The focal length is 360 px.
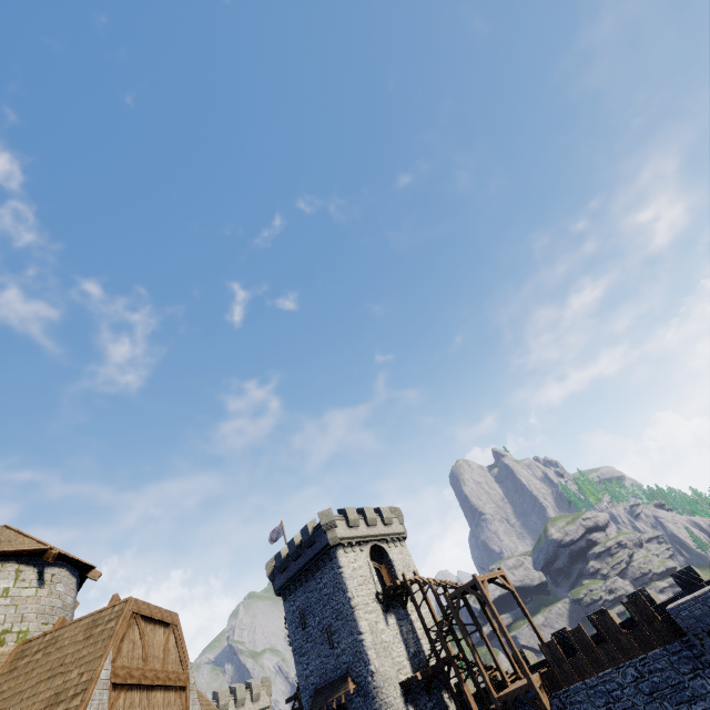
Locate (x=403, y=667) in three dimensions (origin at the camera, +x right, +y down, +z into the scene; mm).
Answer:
(3789, 24521, 27875)

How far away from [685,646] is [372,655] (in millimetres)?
19687

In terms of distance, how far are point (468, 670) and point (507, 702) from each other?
2.80 meters

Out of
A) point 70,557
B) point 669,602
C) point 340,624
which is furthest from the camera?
point 340,624

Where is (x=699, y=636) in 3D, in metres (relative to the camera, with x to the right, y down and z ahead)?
(16.97, 13.85, 17.48)

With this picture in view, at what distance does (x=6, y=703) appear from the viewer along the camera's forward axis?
824 centimetres

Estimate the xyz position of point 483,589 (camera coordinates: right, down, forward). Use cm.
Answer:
(886, 1622, 2455)

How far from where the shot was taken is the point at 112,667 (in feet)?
28.8

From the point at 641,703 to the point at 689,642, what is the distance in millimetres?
4213

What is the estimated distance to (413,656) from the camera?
2909 cm

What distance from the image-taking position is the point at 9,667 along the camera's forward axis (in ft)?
30.2

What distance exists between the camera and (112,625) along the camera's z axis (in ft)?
31.5

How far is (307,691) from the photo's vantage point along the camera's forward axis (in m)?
30.3

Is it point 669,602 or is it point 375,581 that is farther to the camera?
point 375,581

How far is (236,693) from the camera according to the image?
42438 mm

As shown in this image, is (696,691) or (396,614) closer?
(696,691)

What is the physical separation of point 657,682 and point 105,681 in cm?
2551

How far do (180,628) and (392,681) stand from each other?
21652mm

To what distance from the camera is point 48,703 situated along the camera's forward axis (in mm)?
7965

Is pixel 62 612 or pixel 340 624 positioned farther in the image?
pixel 340 624

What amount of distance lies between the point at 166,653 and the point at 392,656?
23.6 m

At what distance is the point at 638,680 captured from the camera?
744 inches

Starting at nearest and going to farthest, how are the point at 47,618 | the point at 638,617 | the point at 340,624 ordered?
the point at 47,618 < the point at 638,617 < the point at 340,624
